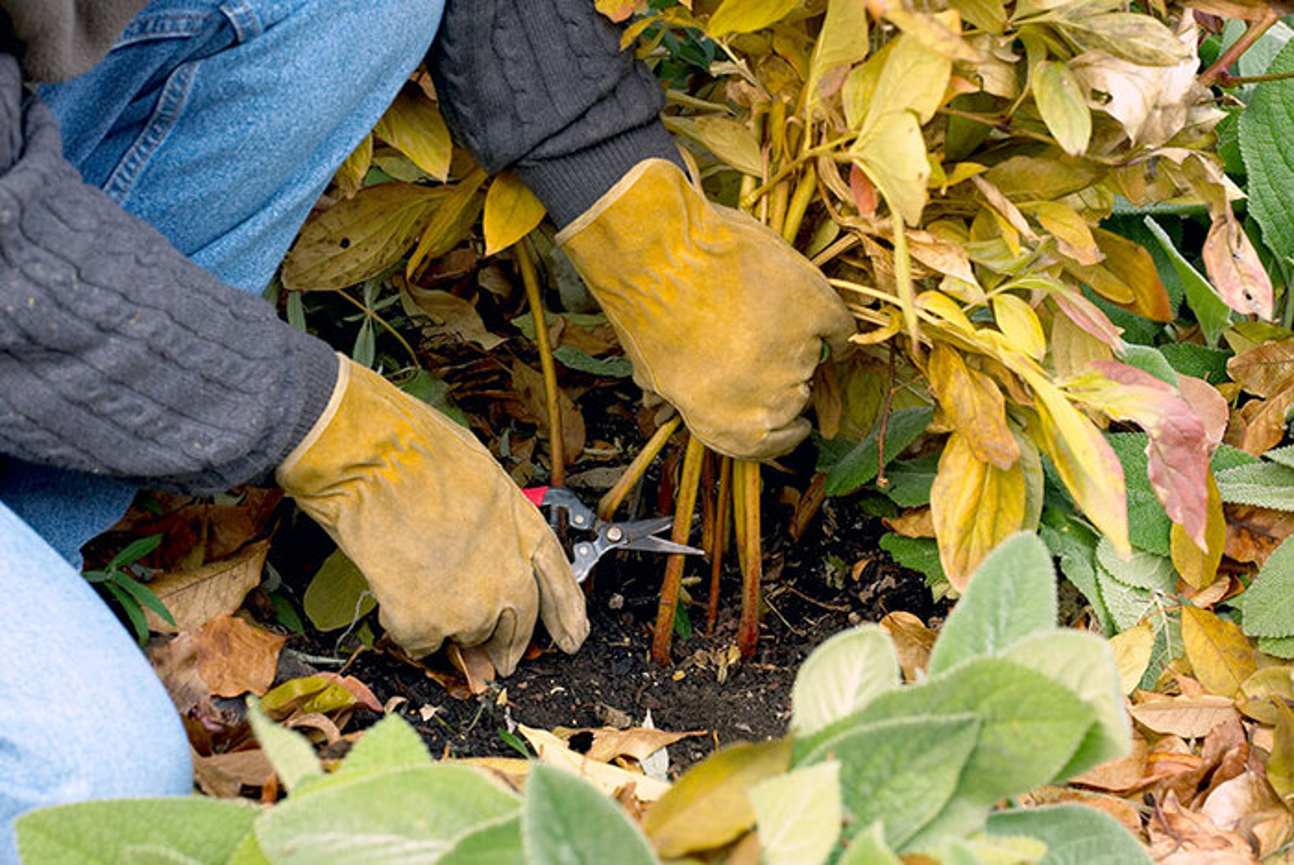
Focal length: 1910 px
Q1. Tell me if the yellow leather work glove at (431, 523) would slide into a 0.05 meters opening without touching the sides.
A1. no

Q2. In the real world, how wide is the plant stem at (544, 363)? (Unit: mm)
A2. around 8 millimeters

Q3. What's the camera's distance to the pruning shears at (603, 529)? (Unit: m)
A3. around 1.174 meters

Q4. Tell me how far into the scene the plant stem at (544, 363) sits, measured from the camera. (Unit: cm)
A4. around 121.8 centimeters

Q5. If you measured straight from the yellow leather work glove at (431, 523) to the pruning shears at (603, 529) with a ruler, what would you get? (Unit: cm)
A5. around 12.2 centimeters

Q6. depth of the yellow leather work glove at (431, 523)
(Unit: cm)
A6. around 110.2 centimeters

